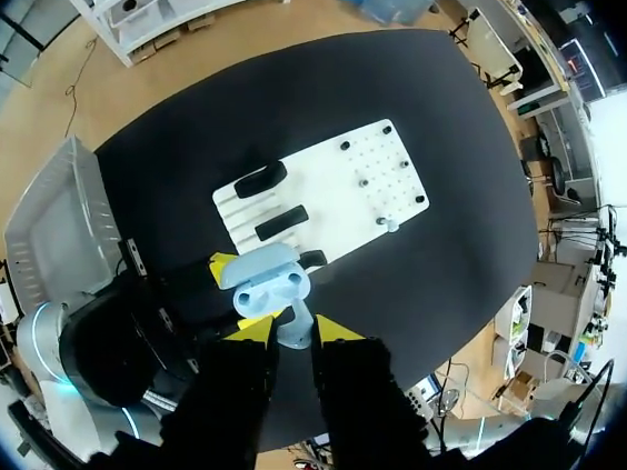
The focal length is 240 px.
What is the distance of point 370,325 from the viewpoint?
34.8cm

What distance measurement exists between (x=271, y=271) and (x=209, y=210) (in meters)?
0.21

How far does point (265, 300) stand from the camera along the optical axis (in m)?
0.14

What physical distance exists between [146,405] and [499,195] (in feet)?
2.79

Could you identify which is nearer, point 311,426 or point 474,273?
point 311,426

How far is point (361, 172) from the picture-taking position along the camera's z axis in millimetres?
327

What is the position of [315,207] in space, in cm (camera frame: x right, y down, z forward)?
(0.2, -3.8, 31.8)

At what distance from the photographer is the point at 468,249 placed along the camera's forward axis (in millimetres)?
379

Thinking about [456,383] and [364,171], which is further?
[456,383]

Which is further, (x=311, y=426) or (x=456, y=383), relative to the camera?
(x=456, y=383)

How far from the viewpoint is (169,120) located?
281mm

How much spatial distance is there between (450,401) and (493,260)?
1594 mm

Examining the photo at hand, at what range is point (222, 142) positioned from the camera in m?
0.30

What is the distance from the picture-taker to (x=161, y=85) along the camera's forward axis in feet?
2.99

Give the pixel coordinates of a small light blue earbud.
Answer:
(291, 330)

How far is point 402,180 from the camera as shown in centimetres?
33.9

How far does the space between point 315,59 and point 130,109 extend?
49.41 inches

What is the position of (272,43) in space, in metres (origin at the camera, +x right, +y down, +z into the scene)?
(-0.219, -1.097, 1.001)

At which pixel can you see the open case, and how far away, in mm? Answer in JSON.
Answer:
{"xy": [265, 278], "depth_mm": 134}
